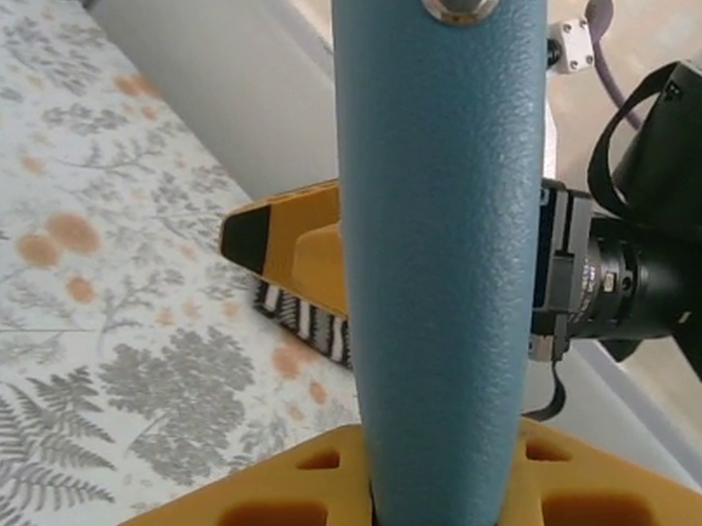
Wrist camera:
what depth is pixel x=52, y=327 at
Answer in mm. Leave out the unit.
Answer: 459
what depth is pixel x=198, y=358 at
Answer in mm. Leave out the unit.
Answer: 537
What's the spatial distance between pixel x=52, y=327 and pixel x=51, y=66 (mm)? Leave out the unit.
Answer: 309
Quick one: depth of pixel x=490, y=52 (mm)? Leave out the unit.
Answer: 54
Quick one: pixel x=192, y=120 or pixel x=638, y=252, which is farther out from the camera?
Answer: pixel x=192, y=120
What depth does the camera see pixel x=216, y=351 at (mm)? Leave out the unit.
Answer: 556
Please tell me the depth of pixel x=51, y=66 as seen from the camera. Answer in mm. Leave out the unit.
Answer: 651
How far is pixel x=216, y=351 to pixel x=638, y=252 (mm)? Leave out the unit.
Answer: 370
